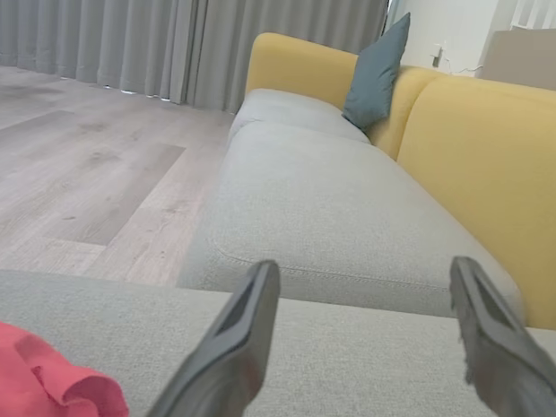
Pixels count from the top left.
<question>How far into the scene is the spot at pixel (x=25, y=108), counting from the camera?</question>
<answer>approximately 2.56 metres</answer>
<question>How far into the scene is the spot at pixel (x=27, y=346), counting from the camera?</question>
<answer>approximately 0.28 metres</answer>
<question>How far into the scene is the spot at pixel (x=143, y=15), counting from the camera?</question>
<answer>approximately 3.51 metres</answer>
